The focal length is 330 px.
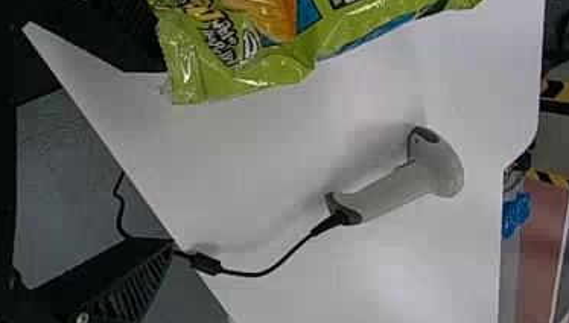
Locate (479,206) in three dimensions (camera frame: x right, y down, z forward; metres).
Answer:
(0.357, 0.082, 0.593)

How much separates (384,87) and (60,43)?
0.958 feet

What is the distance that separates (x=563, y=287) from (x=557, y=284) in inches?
10.69

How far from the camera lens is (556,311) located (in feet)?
13.30

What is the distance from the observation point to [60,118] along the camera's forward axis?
1.09 m

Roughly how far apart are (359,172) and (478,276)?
487mm

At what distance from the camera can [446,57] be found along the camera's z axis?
1.300 feet

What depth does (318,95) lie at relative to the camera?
0.32 m

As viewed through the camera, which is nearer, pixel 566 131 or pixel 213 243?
pixel 213 243

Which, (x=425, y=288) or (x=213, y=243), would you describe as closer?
(x=213, y=243)

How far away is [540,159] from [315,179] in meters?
2.47

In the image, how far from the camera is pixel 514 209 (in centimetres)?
225.1

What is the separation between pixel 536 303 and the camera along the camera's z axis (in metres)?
3.62

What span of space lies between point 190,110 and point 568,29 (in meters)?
2.69

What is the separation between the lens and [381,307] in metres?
0.50

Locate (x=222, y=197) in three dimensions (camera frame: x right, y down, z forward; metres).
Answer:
(-0.055, 0.032, 0.297)

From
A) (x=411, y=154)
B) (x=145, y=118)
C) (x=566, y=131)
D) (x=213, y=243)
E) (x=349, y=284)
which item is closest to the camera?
(x=145, y=118)

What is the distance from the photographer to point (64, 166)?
1.14 meters

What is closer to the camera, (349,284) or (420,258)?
(349,284)

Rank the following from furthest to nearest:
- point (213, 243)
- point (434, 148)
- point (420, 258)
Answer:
point (420, 258) > point (434, 148) > point (213, 243)

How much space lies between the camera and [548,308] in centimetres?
387.1

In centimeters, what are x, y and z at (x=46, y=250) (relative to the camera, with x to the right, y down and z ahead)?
(-84.5, 31.6, 119.2)

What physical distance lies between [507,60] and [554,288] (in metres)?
4.65
